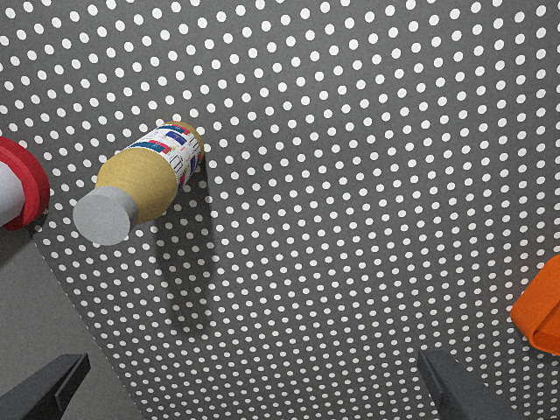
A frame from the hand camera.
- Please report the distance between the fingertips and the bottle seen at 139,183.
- Around 0.139 m
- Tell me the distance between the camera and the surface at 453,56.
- Around 0.302 m
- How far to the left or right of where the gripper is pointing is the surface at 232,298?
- Left 0.044 m
